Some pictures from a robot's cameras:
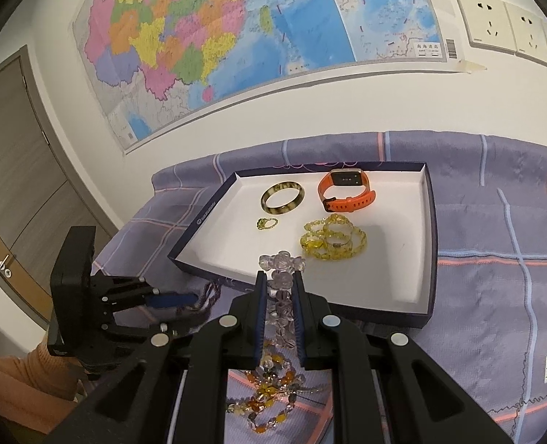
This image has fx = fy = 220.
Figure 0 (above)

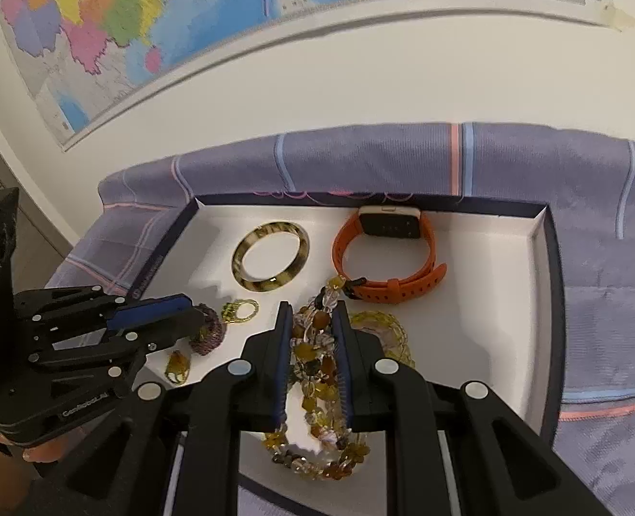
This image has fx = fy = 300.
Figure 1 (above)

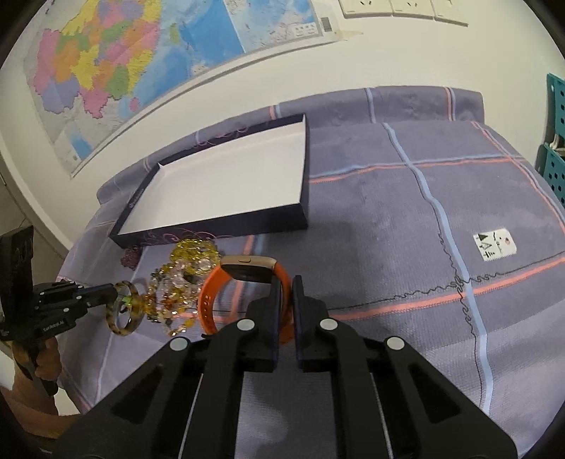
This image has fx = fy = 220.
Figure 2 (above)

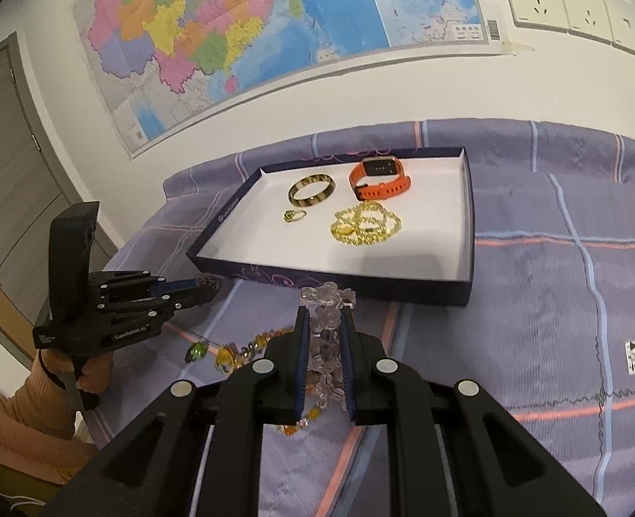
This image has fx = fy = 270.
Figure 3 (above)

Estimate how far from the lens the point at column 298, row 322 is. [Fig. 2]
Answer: Looks like 7.8 cm.
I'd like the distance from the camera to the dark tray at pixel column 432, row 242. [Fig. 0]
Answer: Roughly 16.1 cm.
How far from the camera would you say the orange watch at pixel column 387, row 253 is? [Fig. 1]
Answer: The camera is 19.3 cm from the orange watch at pixel column 387, row 253.
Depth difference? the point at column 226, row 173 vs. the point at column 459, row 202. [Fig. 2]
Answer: Roughly 14.6 cm farther from the camera.
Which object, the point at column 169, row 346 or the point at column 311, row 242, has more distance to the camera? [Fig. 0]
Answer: That would be the point at column 311, row 242.
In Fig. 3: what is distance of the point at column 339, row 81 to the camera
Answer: That's 32.9 cm.
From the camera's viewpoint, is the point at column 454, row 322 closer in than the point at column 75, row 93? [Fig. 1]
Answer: yes
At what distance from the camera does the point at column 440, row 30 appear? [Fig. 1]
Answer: Looks like 15.2 cm.
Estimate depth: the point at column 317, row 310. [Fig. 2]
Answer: 8.5 cm.
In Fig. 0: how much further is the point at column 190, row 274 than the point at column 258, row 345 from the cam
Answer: The point at column 190, row 274 is farther by 20.9 cm.
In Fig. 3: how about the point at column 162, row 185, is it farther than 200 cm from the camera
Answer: no
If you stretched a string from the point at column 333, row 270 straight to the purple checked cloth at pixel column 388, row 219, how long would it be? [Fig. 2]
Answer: They're about 6.5 cm apart.
